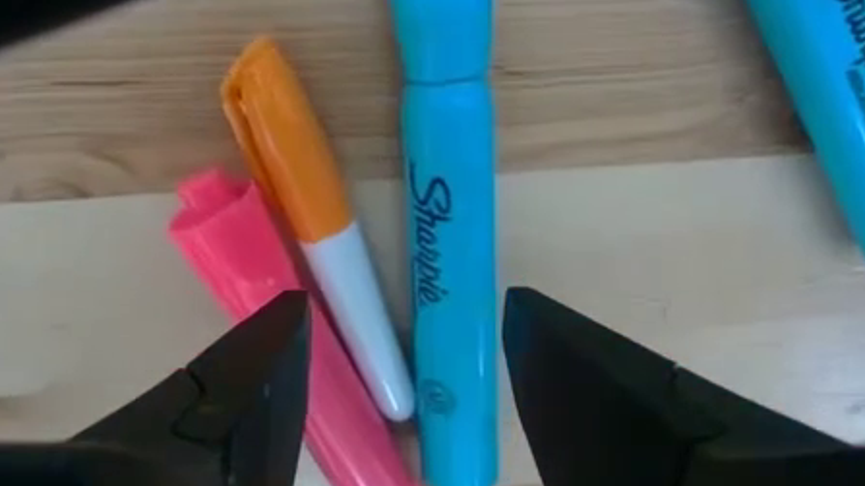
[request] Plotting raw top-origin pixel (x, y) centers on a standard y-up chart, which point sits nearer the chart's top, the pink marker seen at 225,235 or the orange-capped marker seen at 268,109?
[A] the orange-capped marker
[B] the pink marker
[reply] [B] the pink marker
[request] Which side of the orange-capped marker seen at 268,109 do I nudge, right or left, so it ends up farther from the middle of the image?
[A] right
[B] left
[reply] [A] right
